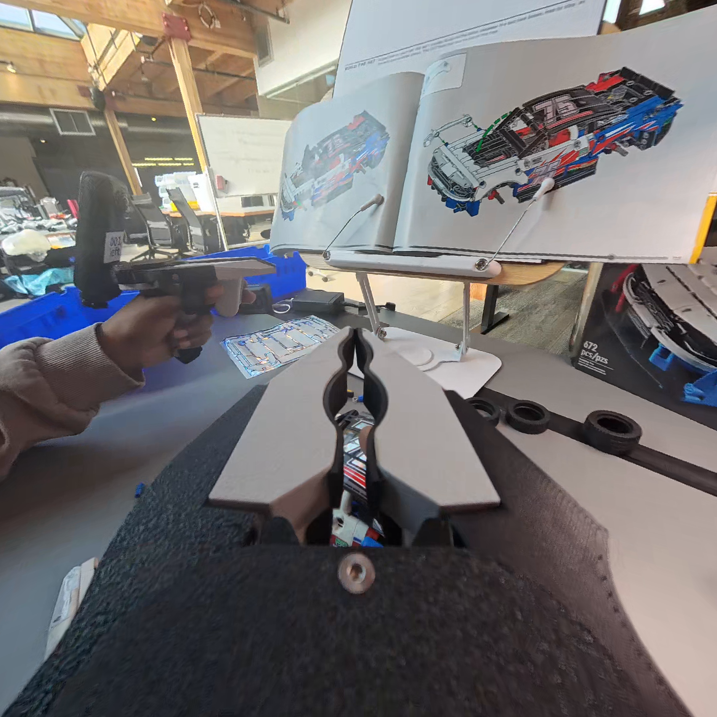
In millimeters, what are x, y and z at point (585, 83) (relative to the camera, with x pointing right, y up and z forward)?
(197, 240, 267)

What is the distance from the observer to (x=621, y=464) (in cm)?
28.4

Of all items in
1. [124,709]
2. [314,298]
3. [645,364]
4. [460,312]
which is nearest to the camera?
[124,709]

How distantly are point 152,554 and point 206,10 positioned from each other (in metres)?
6.965

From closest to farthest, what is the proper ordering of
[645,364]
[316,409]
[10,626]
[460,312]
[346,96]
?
1. [316,409]
2. [10,626]
3. [645,364]
4. [346,96]
5. [460,312]

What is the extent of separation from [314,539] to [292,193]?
42.6 centimetres

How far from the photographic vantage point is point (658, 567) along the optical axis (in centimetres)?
21.0

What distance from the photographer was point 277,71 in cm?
483.8

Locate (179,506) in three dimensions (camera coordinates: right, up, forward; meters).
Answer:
(-0.037, -0.030, 0.063)

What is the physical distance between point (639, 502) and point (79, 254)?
1.786ft

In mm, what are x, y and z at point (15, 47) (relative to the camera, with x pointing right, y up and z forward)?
(-5313, 4801, 4699)

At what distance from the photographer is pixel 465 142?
30.2cm

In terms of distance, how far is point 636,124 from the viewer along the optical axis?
0.255 metres

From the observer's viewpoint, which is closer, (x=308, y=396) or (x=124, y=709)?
(x=124, y=709)

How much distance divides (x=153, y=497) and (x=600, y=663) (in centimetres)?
8.0

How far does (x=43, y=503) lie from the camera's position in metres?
0.288

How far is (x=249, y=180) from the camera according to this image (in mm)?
2829

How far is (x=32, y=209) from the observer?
3.502 meters

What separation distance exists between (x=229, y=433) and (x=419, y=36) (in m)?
0.484

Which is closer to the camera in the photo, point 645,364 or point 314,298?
point 645,364

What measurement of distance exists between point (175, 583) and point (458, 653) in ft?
0.142

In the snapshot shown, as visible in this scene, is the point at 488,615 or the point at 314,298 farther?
the point at 314,298

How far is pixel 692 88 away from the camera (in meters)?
0.239
